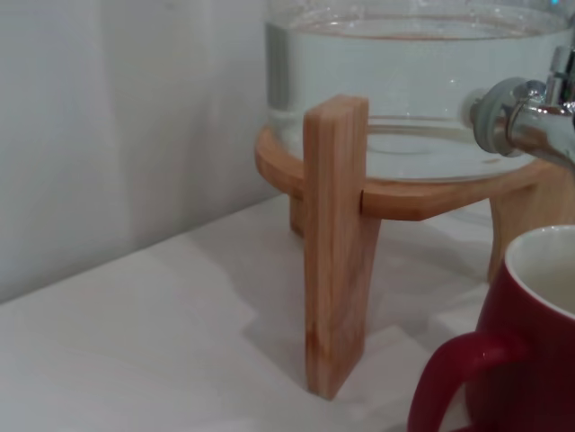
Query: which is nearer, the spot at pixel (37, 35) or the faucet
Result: The faucet.
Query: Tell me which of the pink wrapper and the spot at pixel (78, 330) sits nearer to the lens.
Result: I don't see a pink wrapper.
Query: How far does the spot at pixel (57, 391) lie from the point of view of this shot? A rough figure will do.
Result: About 11 inches.
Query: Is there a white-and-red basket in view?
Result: No.
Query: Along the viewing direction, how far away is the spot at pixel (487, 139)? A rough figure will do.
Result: About 9 inches.
